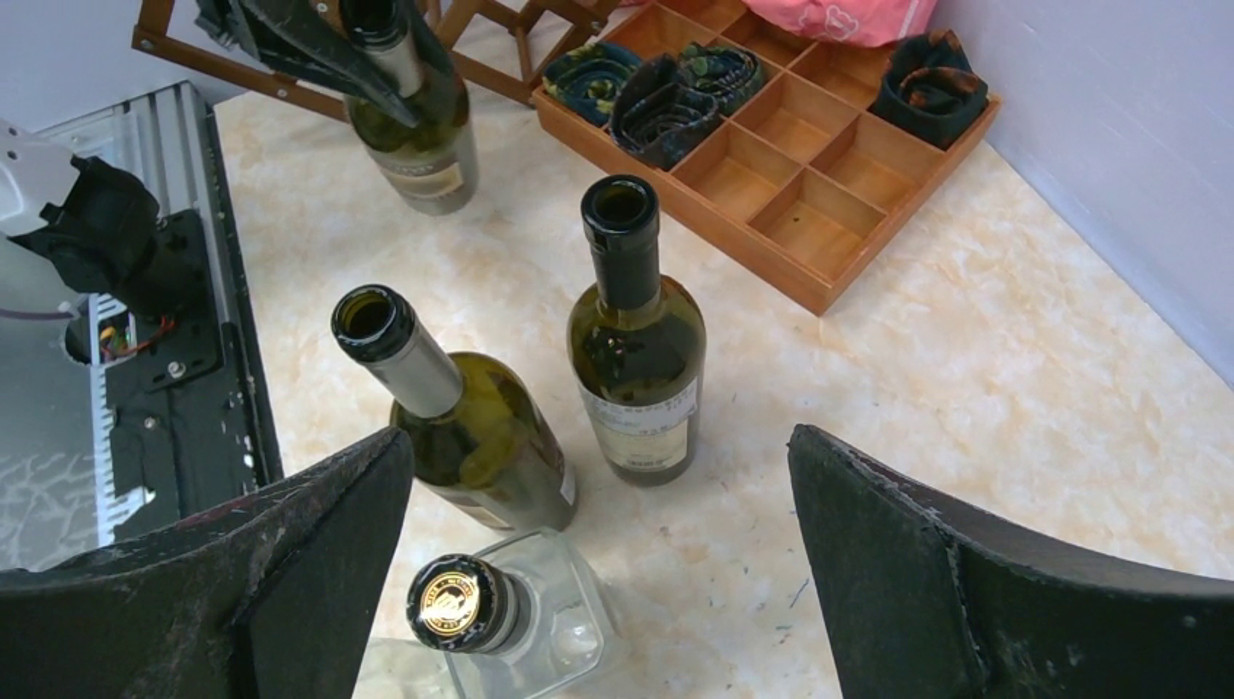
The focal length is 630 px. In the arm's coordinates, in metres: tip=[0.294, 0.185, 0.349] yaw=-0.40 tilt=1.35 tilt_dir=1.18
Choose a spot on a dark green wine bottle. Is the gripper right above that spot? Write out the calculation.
Dark green wine bottle: pixel (636, 319)
Spot straight below the gripper: (636, 600)
Gap right in the image ≈ 0.007 m
Gap up in the image ≈ 0.099 m
Image right, in the arm's axes = (cos(yaw), sin(yaw)) = (cos(-0.40), sin(-0.40)) = (0.921, -0.389)
Image up, in the arm's axes = (-sin(yaw), cos(yaw)) = (0.389, 0.921)
Move = gap right · image right + gap up · image up = 0.007 · (0.921, -0.389) + 0.099 · (0.389, 0.921) = (0.045, 0.088) m
Target = tip + move = (0.294, 0.185) + (0.045, 0.088) = (0.339, 0.273) m
Length of the move = √(0.045² + 0.088²) = 0.099 m
Lined up (within 0.02 m)? 0.099 ≥ 0.02, so no
